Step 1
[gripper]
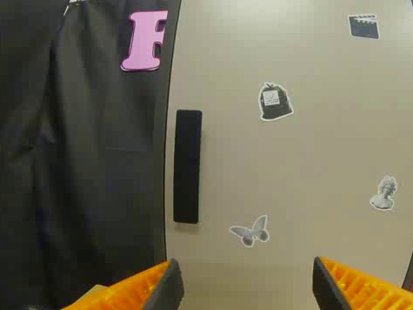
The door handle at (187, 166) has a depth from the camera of 0.322 m.
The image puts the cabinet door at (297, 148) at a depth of 0.319 m.
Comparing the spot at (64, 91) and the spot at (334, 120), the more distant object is the spot at (64, 91).
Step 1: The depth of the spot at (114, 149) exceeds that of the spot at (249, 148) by 0.756 m.
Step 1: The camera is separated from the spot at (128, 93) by 1.113 m.
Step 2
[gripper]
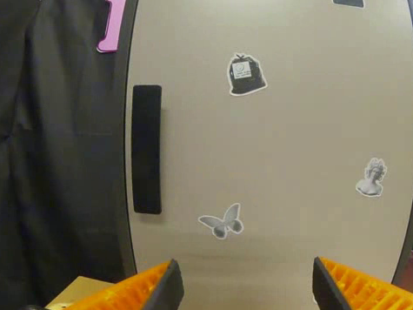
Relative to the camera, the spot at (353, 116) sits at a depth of 0.279 m.
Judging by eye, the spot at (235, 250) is 0.298 m from the camera.
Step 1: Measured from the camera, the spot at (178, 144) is 0.324 m away.
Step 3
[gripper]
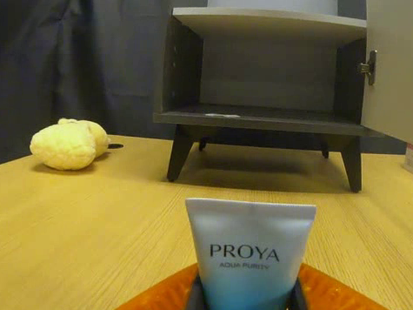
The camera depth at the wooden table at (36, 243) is 0.259 m.
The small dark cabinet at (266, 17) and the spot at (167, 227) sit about 0.373 m from each other.
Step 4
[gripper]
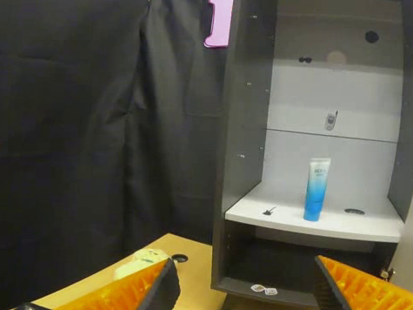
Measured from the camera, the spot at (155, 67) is 1.118 m away.
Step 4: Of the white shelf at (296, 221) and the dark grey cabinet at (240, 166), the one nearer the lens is the white shelf.
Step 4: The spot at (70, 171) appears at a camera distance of 0.973 m.
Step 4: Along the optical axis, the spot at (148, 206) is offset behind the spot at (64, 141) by 0.187 m.
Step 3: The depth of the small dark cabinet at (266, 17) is 0.389 m.
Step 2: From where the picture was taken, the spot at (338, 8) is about 0.269 m away.
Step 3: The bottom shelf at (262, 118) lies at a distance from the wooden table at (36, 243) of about 0.371 m.
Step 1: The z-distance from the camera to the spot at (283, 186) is 0.320 m.
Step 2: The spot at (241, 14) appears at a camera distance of 0.280 m.
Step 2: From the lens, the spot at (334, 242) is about 0.292 m away.
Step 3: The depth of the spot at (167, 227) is 0.326 m.
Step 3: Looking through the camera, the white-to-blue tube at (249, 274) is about 0.105 m away.
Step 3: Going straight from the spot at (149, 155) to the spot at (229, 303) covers 0.557 m.
